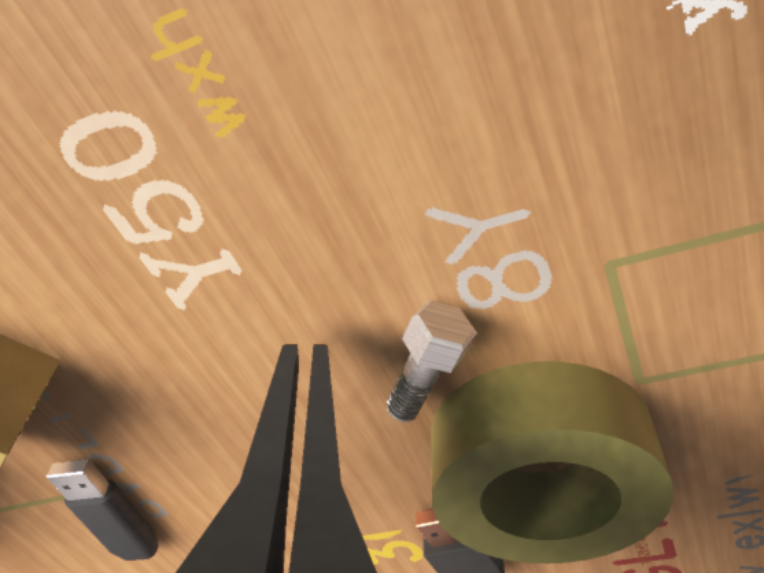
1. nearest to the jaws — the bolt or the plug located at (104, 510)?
The answer is the bolt.
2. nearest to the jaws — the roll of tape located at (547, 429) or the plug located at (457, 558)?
The answer is the roll of tape.
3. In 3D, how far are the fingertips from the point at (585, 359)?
0.064 m from the fingertips.
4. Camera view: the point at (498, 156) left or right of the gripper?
Hmm, right.
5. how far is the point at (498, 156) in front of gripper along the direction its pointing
The point at (498, 156): 0.012 m.
